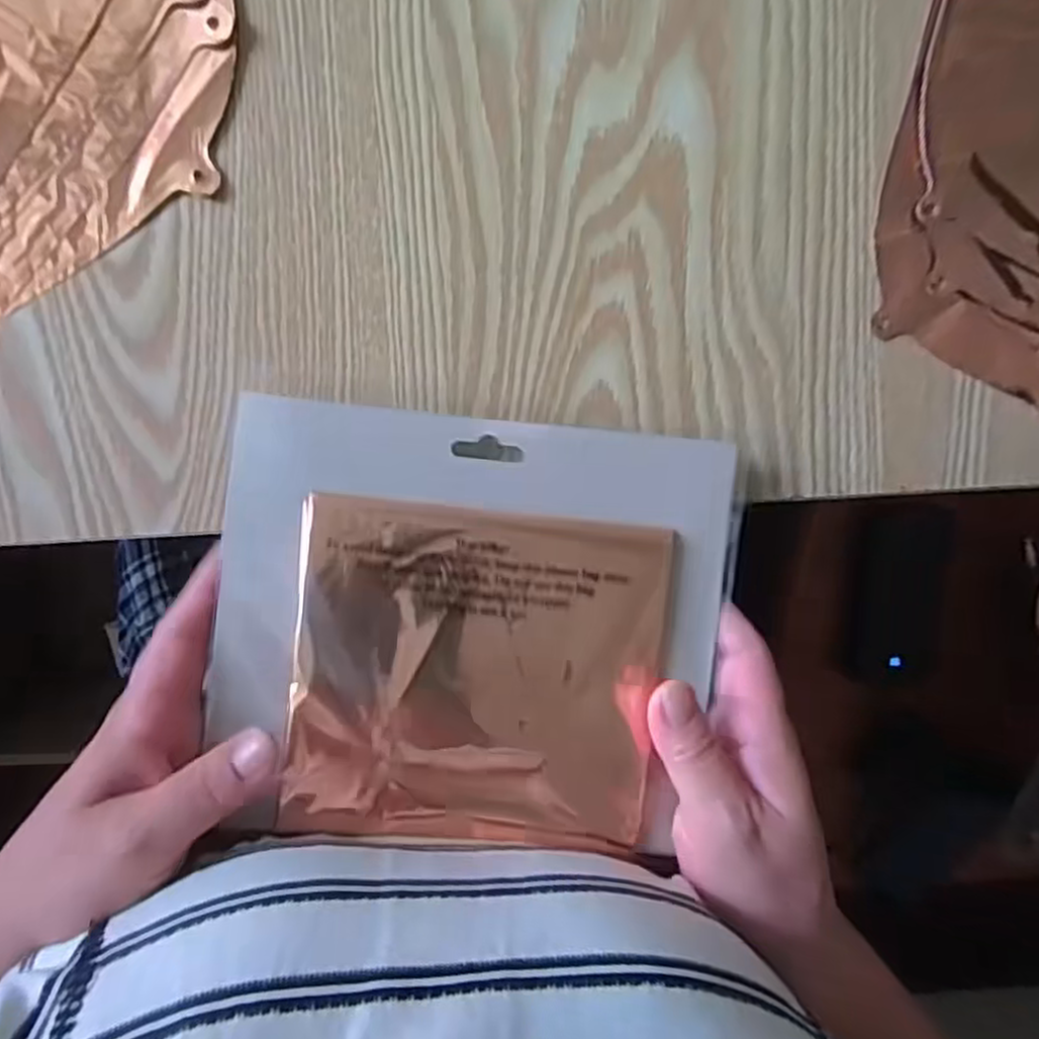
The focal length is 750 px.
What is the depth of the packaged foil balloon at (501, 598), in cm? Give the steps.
Endpoints: (216, 608), (714, 658)
Real size ≈ 19.2 cm
Size in pixels = sqrt((714 - 216)^2 + (658 - 608)^2) = 501 px
Distance = focal length * real size / size in pixels = 750 * 19.2 / 501 = 28.7 cm
